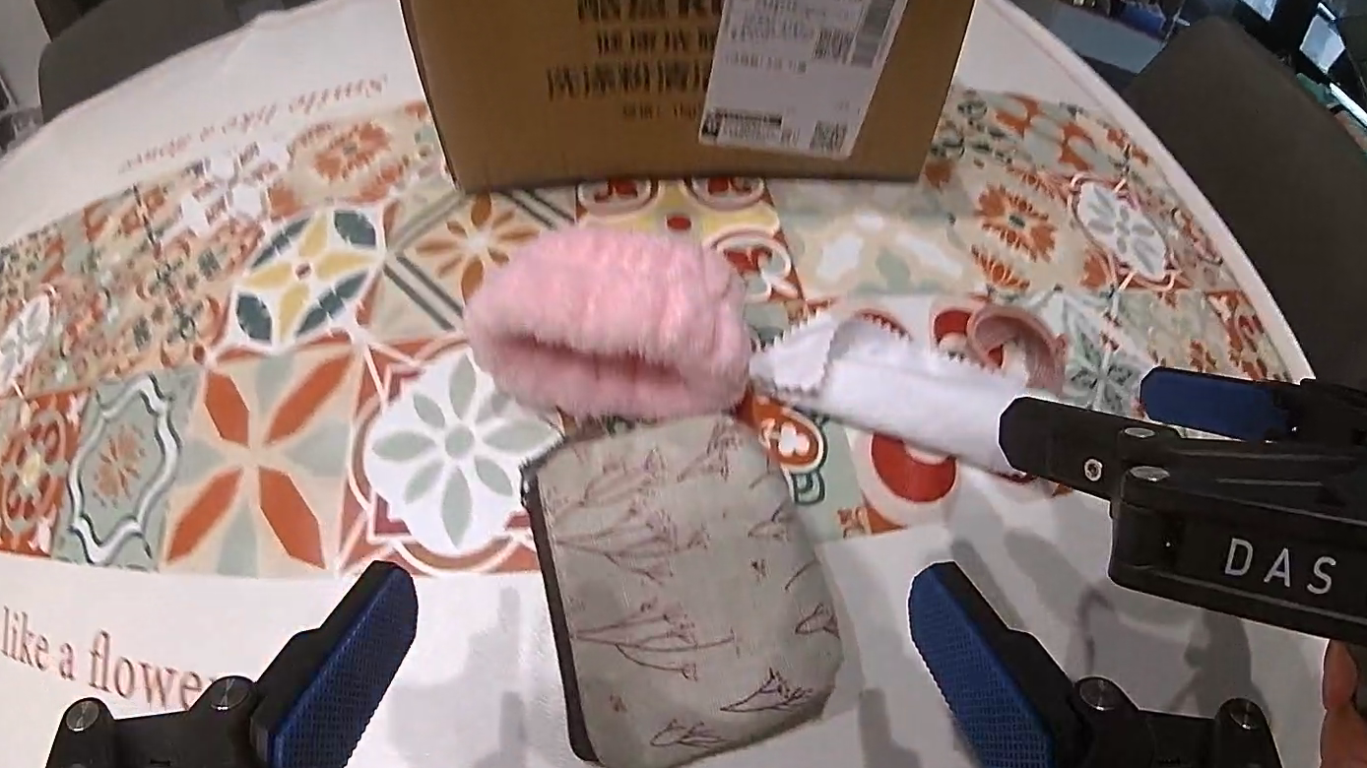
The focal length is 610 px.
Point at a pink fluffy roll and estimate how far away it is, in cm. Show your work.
Position in the image: (596, 319)
Edges: (465, 318), (744, 326)
Apparent span = sqrt((744 - 465)**2 + (326 - 318)**2) = 279 px
Real span ~ 8.5 cm
Depth = focal length * real span / apparent span = 610 * 8.5 / 279 = 18.6 cm
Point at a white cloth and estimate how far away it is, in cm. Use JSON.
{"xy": [858, 372], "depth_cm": 20.2}
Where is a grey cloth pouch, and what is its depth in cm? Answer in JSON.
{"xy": [694, 617], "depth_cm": 15.8}
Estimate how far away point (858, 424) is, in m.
0.204
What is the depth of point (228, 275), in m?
0.248
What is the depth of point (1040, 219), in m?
0.271
